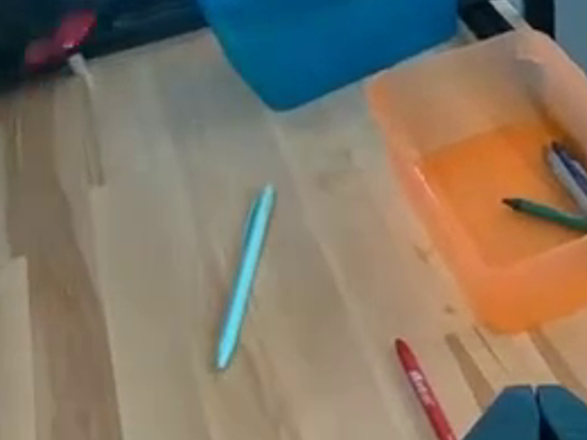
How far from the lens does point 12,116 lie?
2.165 feet

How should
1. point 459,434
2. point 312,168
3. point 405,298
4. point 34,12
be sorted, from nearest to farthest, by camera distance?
point 459,434 < point 405,298 < point 312,168 < point 34,12

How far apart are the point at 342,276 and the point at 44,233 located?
21.3 cm

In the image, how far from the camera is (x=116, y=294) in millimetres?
489

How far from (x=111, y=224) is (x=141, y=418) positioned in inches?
6.43

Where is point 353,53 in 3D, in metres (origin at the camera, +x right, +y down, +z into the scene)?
(0.048, -0.127, 0.578)

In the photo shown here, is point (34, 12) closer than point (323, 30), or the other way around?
point (323, 30)

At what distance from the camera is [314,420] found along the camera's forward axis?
1.271 feet

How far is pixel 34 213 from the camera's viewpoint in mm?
564

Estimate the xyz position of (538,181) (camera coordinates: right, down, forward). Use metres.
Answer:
(0.162, -0.027, 0.471)

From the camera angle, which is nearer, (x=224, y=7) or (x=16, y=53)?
(x=224, y=7)

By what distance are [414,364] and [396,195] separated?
5.57 inches

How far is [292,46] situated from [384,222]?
157 mm

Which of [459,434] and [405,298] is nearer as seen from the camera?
[459,434]

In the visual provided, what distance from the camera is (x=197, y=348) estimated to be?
0.442 m

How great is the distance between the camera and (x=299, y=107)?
58.8cm

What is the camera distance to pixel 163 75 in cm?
65.8

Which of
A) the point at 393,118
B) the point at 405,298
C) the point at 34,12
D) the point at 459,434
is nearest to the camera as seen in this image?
the point at 459,434

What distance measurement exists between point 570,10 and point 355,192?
6.362 ft

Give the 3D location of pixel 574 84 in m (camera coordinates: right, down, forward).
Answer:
(0.180, -0.089, 0.455)

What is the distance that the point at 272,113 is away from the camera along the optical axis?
590mm

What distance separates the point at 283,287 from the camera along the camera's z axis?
0.460 metres

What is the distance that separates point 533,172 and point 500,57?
8.1cm
